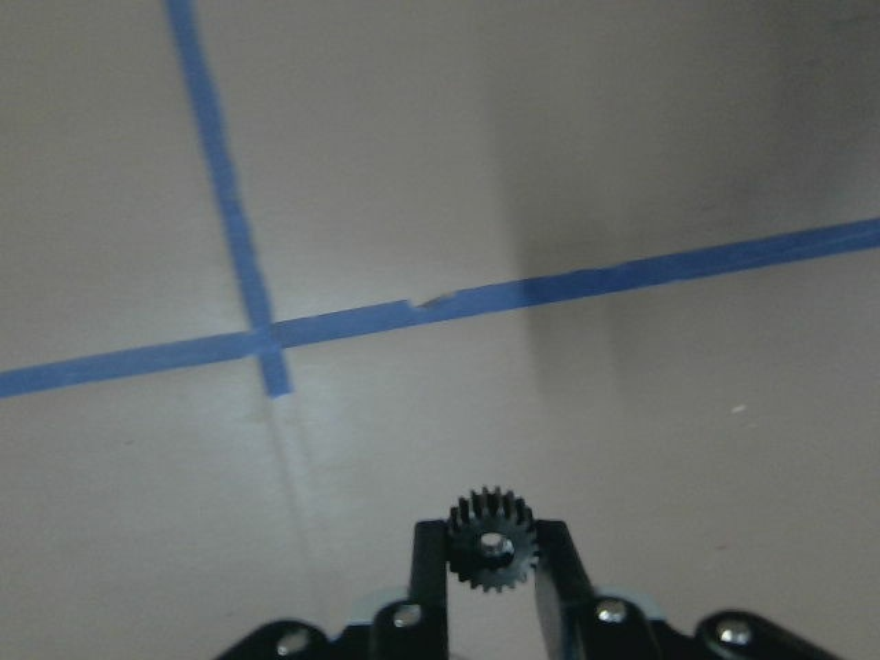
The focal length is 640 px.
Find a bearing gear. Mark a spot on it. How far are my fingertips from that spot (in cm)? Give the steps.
Where the fingertips would meet: at (489, 560), depth ≈ 16.0 cm
Bearing gear: at (490, 528), depth ≈ 15.3 cm
Ahead = object depth − fingertip depth = 15.3 − 16.0 = -0.7 cm
Right of the fingertips ≈ 0.0 cm
Down from the fingertips ≈ -1.0 cm
Total distance = √(ahead² + right² + down²) = √((-0.7)² + 0.0² + (-1.0)²) = 1.2 cm
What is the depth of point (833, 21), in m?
0.202
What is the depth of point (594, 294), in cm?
22.4
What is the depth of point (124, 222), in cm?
22.6
